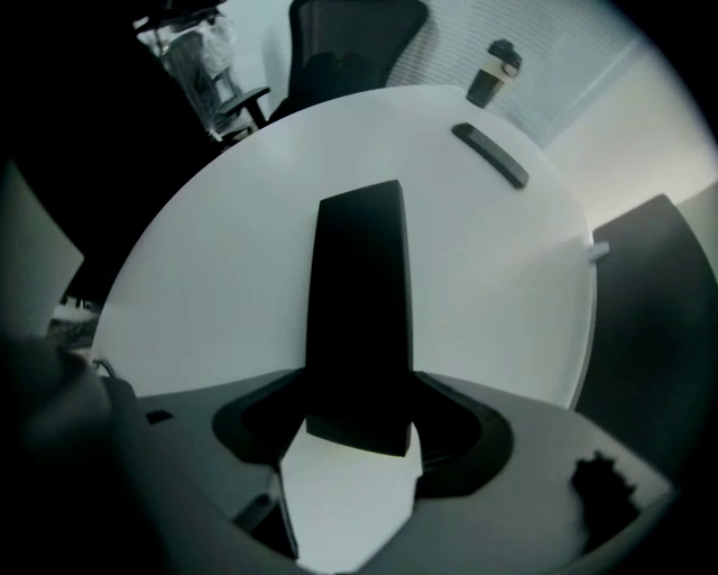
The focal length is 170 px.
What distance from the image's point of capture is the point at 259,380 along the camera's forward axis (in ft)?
0.25

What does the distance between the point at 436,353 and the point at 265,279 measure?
0.15 metres

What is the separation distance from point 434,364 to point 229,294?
17.1 cm

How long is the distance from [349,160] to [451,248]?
0.14 m

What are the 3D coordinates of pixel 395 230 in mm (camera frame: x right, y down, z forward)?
(23, -37, 108)

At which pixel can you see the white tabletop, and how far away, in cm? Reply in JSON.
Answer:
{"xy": [226, 259], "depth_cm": 11.8}

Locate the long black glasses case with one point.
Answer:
(359, 304)

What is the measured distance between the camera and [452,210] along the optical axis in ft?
0.50

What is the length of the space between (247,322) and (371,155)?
201 mm

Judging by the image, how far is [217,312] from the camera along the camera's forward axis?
110 mm

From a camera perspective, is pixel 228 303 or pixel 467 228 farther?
pixel 467 228

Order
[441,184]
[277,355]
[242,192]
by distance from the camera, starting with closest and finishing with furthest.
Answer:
1. [277,355]
2. [242,192]
3. [441,184]

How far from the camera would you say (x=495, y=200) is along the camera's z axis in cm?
16.8

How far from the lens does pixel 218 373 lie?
0.333ft

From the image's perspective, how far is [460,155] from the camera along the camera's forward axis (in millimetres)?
181

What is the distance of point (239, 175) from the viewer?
13.4 centimetres

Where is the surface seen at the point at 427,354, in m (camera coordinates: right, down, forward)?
(0.052, 0.053, 0.121)

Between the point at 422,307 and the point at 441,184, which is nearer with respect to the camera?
the point at 422,307

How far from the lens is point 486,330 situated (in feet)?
0.42
